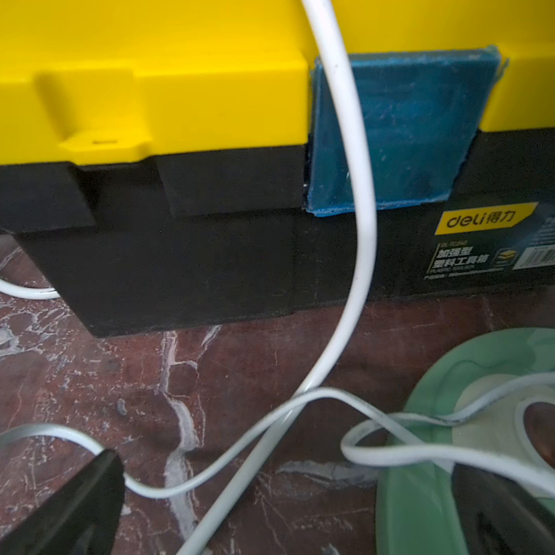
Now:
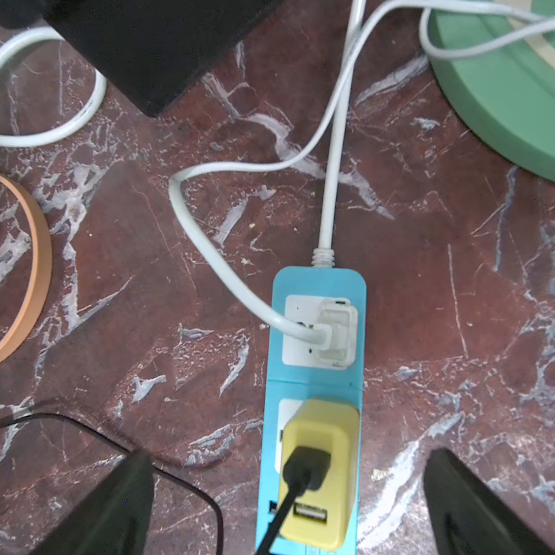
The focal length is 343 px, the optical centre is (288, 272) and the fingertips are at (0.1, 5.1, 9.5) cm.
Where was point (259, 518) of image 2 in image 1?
out of view
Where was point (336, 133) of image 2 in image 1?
[232, 486]
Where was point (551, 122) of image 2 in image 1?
out of view
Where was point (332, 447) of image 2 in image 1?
out of view
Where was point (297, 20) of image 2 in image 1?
[278, 341]
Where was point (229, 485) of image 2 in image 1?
out of view
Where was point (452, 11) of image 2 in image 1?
[406, 443]
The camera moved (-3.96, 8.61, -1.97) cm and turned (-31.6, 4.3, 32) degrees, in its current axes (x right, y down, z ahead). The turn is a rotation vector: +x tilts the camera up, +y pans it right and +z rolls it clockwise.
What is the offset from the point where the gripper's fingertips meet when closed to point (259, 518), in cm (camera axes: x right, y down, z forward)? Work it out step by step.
Match in image 1: out of view, so can't triangulate
Estimated depth ~ 17.0 cm
Right of the camera ~ -1.4 cm
Down from the camera ~ 11.4 cm
Offset = (right, down, depth) - fingertips = (-1.4, 11.4, 17.0) - (0.1, 5.1, 9.5) = (-1.5, 6.3, 7.5) cm
Would closing now pinch that exact spot? no
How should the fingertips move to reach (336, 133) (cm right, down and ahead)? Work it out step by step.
Match in image 1: (232, 486)
Lens distortion: small, but non-square pixels can throw off triangulation
Estimated depth ~ 20.5 cm
Right of the camera ~ 2.9 cm
Down from the camera ~ -7.7 cm
Offset = (right, down, depth) - fingertips = (2.9, -7.7, 20.5) - (0.1, 5.1, 9.5) = (2.8, -12.8, 11.0) cm
Would closing now pinch that exact spot? no
